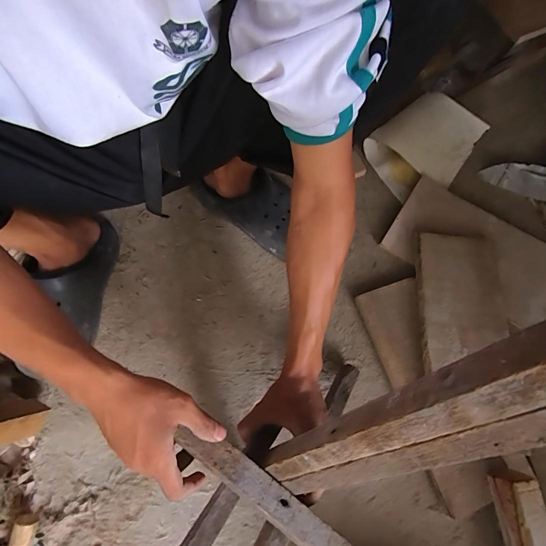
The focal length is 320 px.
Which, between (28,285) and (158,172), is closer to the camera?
(28,285)

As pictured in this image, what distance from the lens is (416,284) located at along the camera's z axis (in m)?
0.557

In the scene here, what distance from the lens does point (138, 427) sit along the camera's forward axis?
286 mm

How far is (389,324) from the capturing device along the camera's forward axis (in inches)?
21.57

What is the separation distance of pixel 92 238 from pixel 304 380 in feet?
1.359

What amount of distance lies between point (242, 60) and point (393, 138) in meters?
0.467

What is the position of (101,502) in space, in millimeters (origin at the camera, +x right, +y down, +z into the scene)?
(-256, 344, 473)

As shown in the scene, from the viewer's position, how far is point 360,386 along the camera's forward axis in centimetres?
52.5

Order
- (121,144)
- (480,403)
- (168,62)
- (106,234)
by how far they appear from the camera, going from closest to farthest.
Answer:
(480,403)
(168,62)
(121,144)
(106,234)

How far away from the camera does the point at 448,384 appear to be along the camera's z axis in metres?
0.189

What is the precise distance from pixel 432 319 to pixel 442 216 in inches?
7.96

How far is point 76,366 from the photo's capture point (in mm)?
276

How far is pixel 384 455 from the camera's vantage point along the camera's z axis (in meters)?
0.234

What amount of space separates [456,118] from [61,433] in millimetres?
914

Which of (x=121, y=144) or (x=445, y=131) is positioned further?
(x=445, y=131)

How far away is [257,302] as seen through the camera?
570 millimetres

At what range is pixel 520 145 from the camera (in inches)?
25.58

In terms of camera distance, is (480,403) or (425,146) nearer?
(480,403)

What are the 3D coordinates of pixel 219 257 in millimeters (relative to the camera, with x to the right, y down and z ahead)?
(-101, -29, 595)

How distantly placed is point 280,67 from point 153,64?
113 millimetres

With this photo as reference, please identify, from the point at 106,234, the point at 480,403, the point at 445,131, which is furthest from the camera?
the point at 445,131

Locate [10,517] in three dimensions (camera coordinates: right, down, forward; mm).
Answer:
(-371, 345, 446)

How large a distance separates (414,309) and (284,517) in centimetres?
37.0
